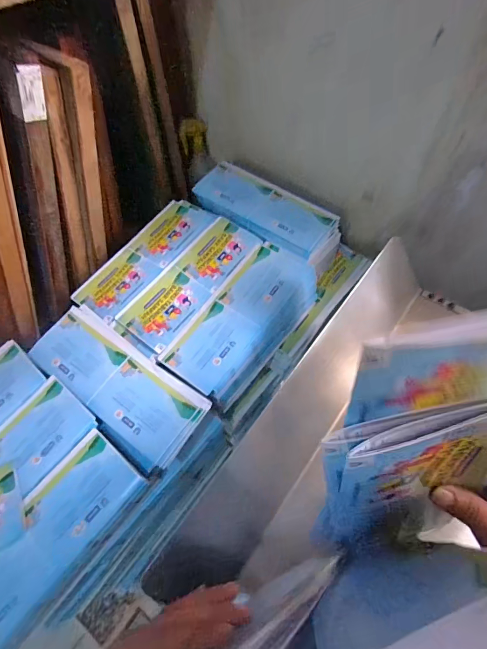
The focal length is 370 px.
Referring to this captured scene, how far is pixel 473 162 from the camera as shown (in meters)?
0.590

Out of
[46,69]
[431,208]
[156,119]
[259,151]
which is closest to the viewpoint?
[46,69]

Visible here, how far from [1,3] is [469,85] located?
617mm

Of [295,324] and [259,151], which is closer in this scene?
[295,324]

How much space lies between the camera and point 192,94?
885 millimetres

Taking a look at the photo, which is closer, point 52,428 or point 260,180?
point 52,428

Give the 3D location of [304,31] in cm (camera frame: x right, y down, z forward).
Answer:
(10.0, -48.1, 60.9)

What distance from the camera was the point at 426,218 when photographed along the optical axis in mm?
713

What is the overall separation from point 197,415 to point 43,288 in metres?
0.497

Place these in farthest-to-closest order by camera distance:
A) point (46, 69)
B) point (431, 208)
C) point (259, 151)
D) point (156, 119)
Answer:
point (259, 151)
point (156, 119)
point (431, 208)
point (46, 69)

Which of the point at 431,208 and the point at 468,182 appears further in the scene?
the point at 431,208

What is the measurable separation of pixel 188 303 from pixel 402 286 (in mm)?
378

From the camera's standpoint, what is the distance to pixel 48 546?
51.9 centimetres

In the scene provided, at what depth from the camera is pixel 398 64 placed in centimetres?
57.2

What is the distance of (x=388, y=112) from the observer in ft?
2.068

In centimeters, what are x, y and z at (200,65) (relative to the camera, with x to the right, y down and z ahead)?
(-9.5, -56.9, 81.6)

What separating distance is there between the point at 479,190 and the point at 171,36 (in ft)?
2.276

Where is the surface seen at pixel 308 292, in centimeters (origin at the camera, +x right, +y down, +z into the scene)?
(13.2, -6.5, 75.5)

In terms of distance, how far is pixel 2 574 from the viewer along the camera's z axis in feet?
1.634

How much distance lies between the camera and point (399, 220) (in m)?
0.760

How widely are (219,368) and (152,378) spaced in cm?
11.3

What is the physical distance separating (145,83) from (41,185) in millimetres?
275

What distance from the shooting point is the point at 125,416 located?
23.20 inches
